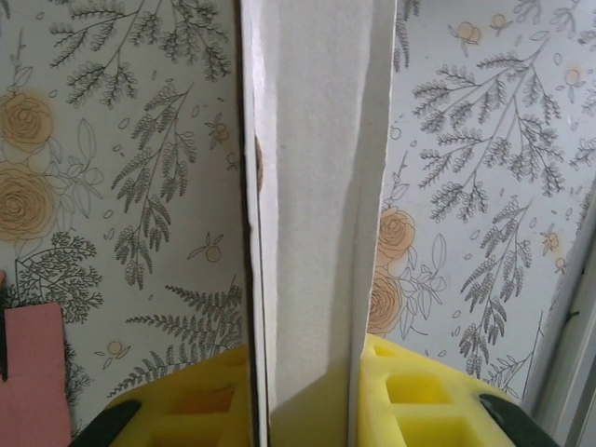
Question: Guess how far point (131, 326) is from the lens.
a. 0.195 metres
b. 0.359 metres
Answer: a

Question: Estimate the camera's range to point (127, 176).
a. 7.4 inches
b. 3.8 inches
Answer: a

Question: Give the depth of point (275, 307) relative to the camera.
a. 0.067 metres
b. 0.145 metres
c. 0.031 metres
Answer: a

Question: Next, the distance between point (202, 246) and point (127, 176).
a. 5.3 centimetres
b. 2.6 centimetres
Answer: a

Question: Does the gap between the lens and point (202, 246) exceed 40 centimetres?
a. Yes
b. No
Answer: b

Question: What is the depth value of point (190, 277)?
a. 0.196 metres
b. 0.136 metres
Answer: a

